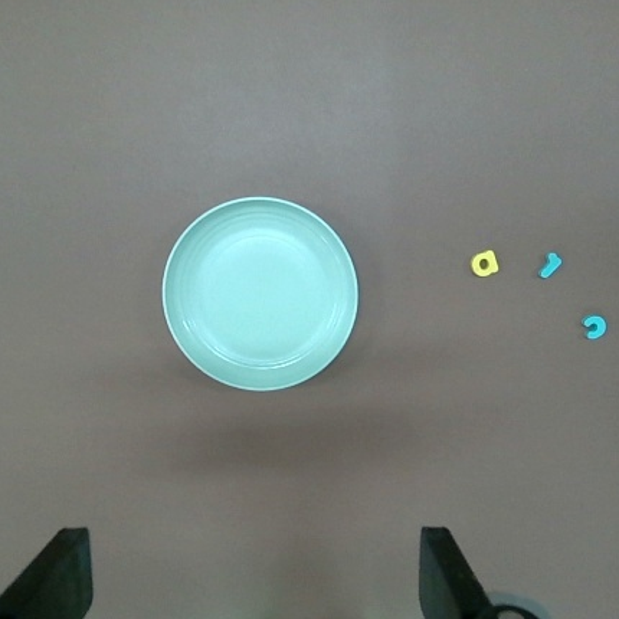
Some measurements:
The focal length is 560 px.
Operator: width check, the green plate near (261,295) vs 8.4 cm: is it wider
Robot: yes
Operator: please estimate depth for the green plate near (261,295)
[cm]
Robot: 58.7 cm
